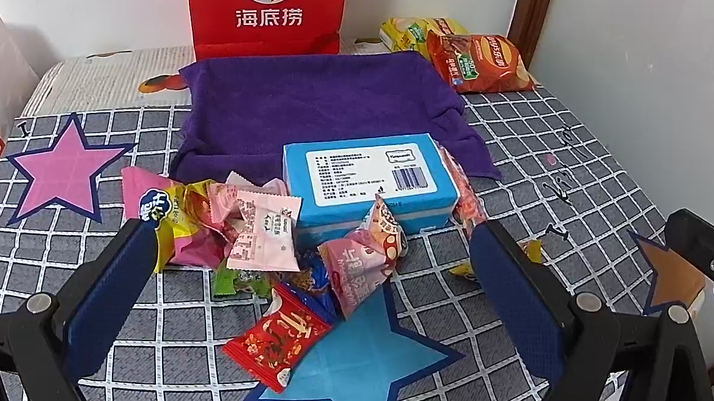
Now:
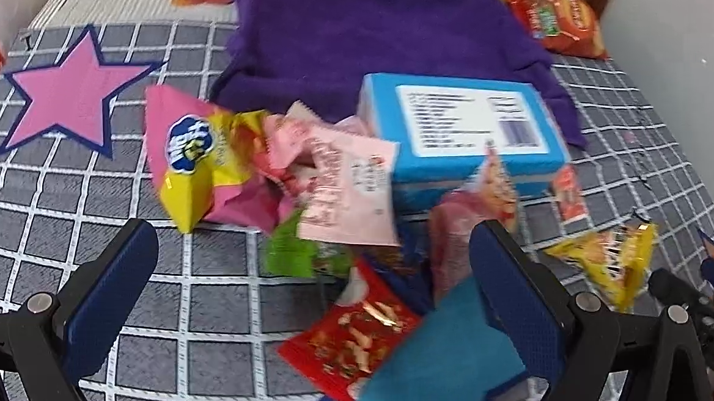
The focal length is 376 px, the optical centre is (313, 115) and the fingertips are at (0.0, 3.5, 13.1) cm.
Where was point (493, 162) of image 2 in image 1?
[379, 205]
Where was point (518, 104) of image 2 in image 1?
[411, 154]
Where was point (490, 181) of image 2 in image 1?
[377, 220]
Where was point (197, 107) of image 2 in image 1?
[158, 182]
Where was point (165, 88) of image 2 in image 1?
[136, 167]
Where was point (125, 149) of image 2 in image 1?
[110, 215]
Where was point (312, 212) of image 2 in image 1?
[235, 250]
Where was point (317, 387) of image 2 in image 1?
[254, 377]
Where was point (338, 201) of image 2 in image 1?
[252, 242]
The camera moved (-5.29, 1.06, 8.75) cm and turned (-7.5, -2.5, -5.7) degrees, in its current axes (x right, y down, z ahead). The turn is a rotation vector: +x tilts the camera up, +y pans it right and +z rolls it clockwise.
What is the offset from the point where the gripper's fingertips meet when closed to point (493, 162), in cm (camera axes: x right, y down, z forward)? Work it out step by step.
In image 1: (379, 205)
Lens distortion: too large to triangulate
Depth by eye ≈ 21.9 cm
Right of the camera ≈ 11.5 cm
Down from the camera ≈ 3.0 cm
Offset = (right, down, depth) - fingertips = (11.5, 3.0, 21.9) - (0.0, 3.5, 13.1) = (11.5, -0.5, 8.8) cm
Would closing now pinch that exact spot? no
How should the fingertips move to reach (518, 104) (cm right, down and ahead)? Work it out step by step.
In image 1: (411, 154)
Lens distortion: too large to triangulate
Depth by eye ≈ 27.1 cm
Right of the camera ≈ 16.5 cm
Down from the camera ≈ -0.9 cm
Offset = (right, down, depth) - fingertips = (16.5, -0.9, 27.1) - (0.0, 3.5, 13.1) = (16.5, -4.4, 14.0) cm
Would closing now pinch that exact spot? no
